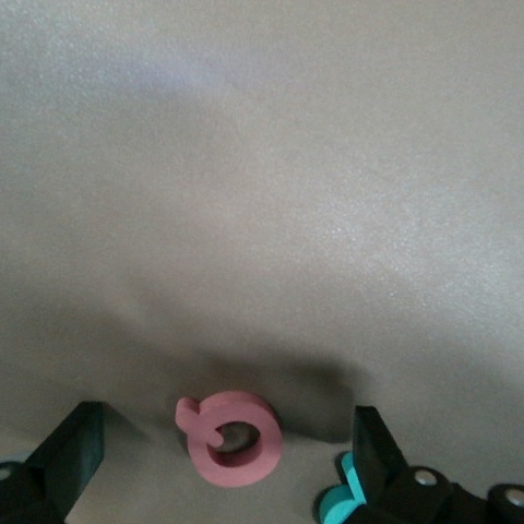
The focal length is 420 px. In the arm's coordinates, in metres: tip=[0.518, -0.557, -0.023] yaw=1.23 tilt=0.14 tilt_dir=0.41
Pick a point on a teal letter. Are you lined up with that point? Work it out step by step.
Teal letter: pixel (337, 504)
Going straight down, the gripper lands at: (230, 426)
Error right in the image: about 0.037 m
Error up in the image: about -0.021 m
Image right, in the arm's axes = (cos(yaw), sin(yaw)) = (cos(1.23), sin(1.23)) = (0.334, 0.942)
Image up, in the arm's axes = (-sin(yaw), cos(yaw)) = (-0.942, 0.334)
Move = error right * image right + error up * image up = 0.037 * (0.334, 0.942) + (-0.021) * (-0.942, 0.334) = (0.032, 0.028) m
New position = tip + move = (0.518, -0.557) + (0.032, 0.028) = (0.550, -0.529) m
Length of the move = sqrt(0.032^2 + 0.028^2) = 0.043 m
Lined up (within 0.02 m)? 0.043 >= 0.02, so no
